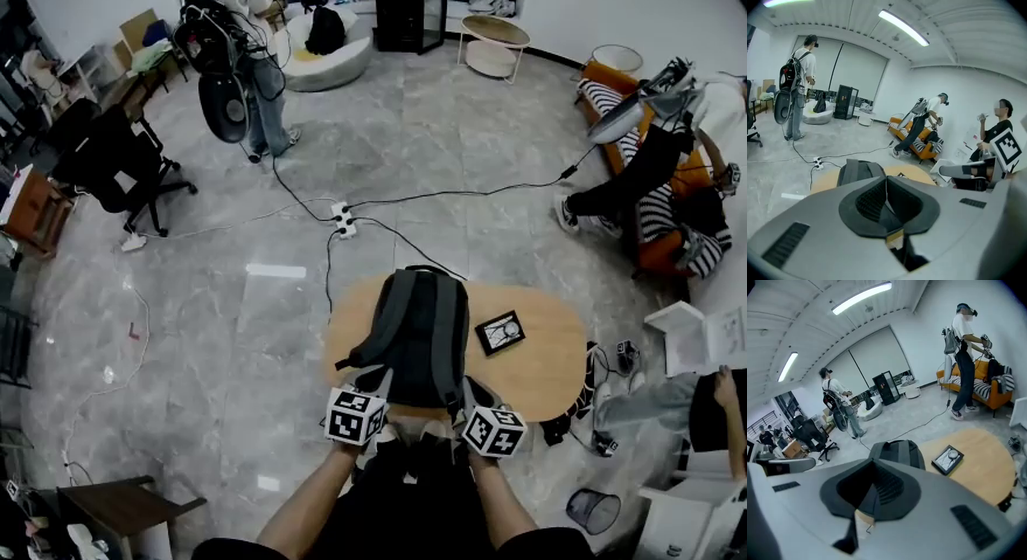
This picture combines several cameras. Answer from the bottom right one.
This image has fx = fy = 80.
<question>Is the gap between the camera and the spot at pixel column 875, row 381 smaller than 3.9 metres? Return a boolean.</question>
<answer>True</answer>
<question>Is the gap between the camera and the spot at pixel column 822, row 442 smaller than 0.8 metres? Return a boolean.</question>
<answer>False</answer>
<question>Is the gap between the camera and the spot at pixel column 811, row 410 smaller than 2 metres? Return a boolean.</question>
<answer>False</answer>
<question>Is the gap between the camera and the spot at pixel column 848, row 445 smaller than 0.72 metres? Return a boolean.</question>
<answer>False</answer>
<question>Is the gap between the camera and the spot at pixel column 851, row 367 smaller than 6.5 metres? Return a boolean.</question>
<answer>True</answer>
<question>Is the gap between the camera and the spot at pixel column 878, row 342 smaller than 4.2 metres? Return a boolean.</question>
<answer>True</answer>
